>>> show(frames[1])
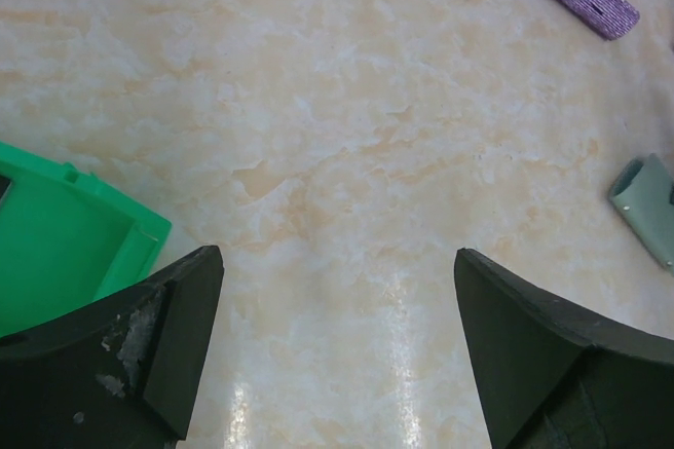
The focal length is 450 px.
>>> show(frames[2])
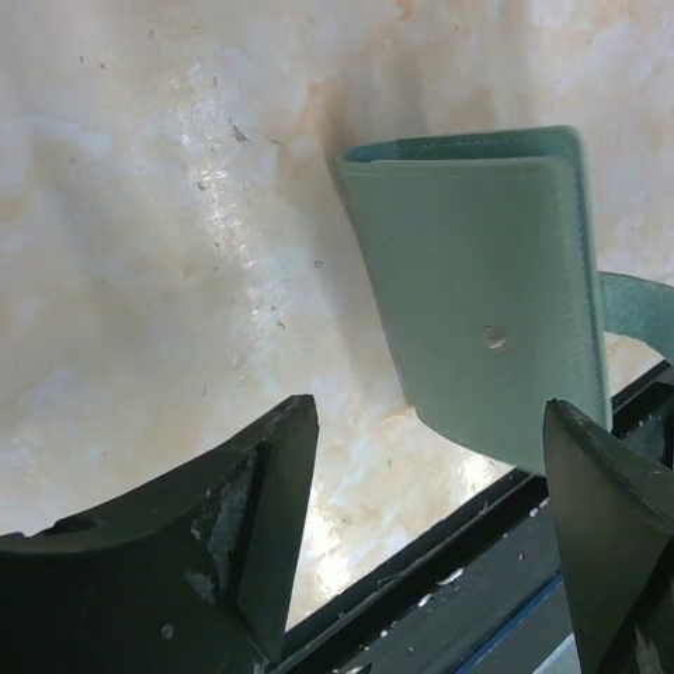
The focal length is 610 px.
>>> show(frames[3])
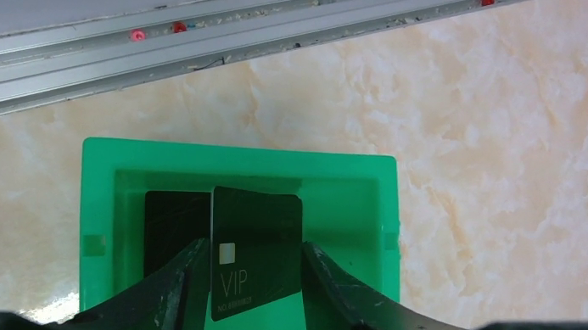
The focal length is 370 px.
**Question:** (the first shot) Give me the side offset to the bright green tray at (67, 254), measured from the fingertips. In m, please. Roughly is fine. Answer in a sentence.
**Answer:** The left/right gap between the gripper fingers and the bright green tray at (67, 254) measures 0.19 meters to the left.

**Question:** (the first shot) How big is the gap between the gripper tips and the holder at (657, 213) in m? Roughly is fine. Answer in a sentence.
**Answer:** The Euclidean distance from the gripper fingertips to the holder at (657, 213) is 0.44 meters.

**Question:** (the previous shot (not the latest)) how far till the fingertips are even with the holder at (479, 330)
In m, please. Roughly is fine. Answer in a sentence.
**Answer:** Projected onto the approach axis, the distance from the fingertips to the holder at (479, 330) comes to 0.04 meters.

